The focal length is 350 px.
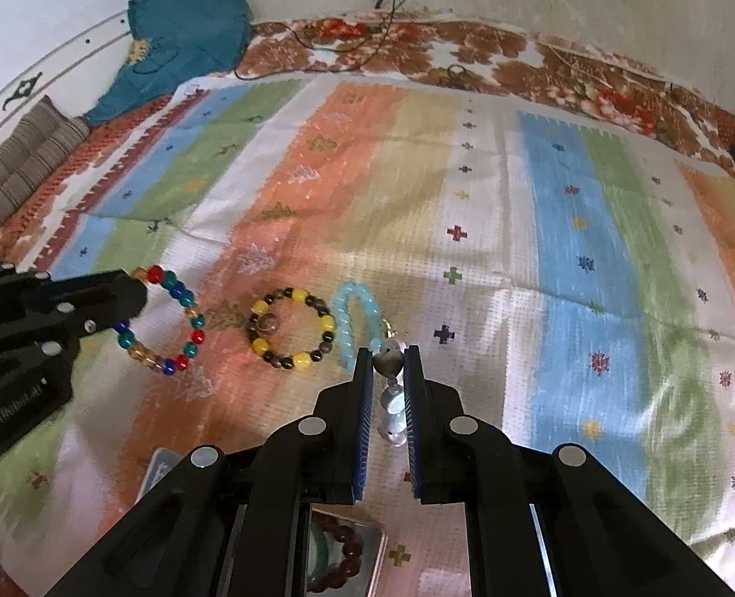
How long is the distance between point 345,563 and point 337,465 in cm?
17.3

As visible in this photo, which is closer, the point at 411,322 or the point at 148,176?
the point at 411,322

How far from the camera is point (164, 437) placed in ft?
0.753

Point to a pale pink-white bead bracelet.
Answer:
(393, 405)

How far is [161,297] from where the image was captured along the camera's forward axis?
30.5 cm

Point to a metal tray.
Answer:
[370,581]

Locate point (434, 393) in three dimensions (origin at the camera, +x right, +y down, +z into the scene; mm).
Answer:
(19, 27, 96)

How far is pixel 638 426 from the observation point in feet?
0.699

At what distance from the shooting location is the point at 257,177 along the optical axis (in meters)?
0.399

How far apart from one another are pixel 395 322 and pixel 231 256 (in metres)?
0.179

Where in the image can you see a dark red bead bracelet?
(346,547)

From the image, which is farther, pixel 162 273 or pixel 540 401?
pixel 540 401

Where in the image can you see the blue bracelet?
(355, 317)

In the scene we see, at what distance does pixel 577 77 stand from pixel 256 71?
703 mm

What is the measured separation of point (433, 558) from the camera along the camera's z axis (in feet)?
0.581

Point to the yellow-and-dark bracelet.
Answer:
(291,326)

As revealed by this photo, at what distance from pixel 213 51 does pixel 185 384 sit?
781 mm

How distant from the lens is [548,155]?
1.362ft

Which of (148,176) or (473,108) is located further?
(473,108)

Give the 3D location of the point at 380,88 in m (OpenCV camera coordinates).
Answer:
(0.018, -0.364, 0.527)

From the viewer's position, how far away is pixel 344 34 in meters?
0.670

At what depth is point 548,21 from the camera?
556 millimetres
